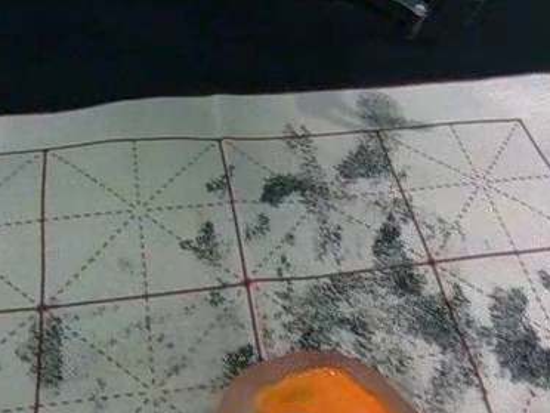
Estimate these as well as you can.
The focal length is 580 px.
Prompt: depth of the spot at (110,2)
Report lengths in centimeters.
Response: 41.9 cm.

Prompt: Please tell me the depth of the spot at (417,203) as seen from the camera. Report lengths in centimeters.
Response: 32.8 cm.

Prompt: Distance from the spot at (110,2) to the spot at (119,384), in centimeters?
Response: 28.3 cm.

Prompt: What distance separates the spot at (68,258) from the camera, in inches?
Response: 11.2 in.

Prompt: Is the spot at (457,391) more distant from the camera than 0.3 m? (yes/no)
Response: No.

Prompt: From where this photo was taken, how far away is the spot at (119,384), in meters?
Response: 0.247 m.

